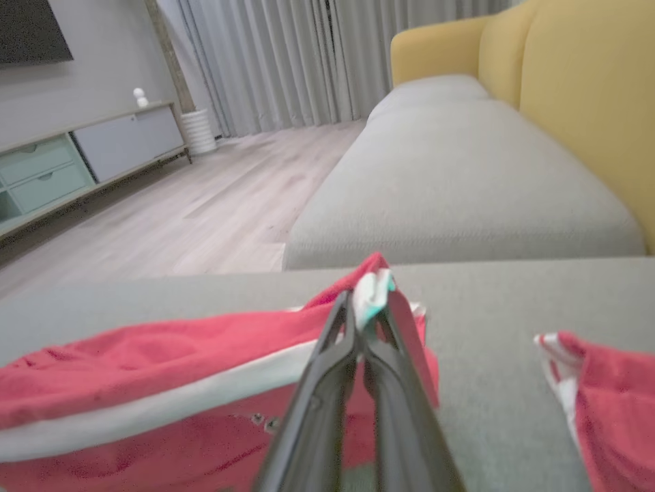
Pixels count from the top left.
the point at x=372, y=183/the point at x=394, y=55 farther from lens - The point at x=394, y=55
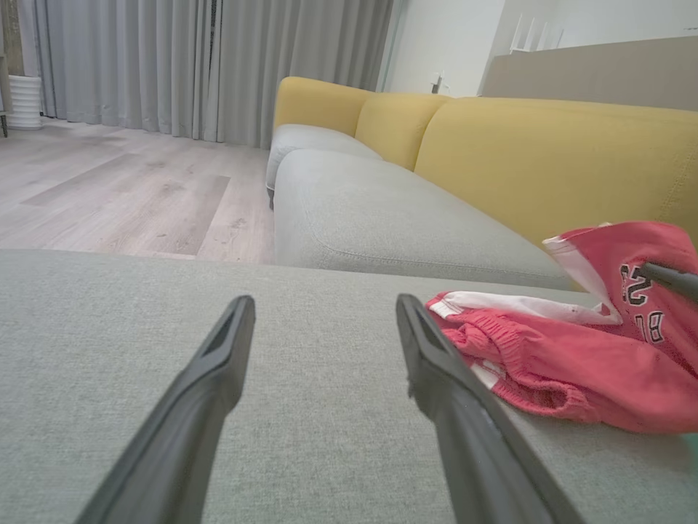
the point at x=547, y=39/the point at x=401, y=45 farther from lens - The point at x=401, y=45
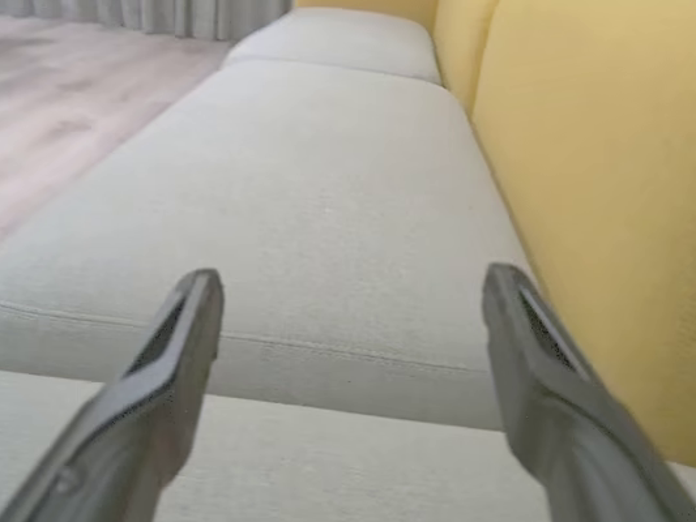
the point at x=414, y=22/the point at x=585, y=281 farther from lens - The point at x=414, y=22
